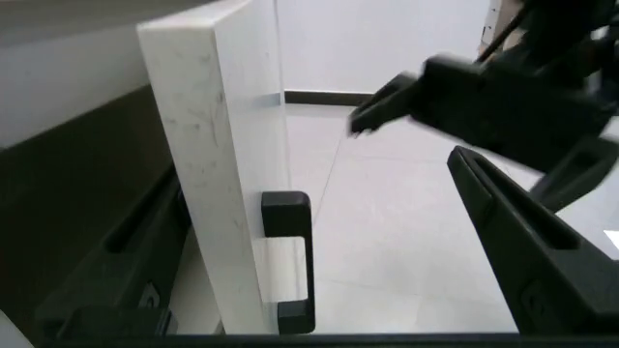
Distance of pixel (369, 27) from the lens? Estimated at 1.77 m.
Distance of pixel (323, 45) from the lens? Estimated at 1.83 m.
Distance of pixel (474, 47) from the lens? Estimated at 1.76 m.
Distance of pixel (311, 53) from the lens? Estimated at 1.85 m.
Distance of pixel (111, 40) from the lens? Estimated at 0.21 m.
Distance of pixel (66, 49) from the lens? Estimated at 0.18 m.
Please tell me the depth of pixel (375, 299) as seen from the camera. 0.67 m or so.
Pixel (375, 299) is how far from pixel (323, 45)? Just about 1.55 m.
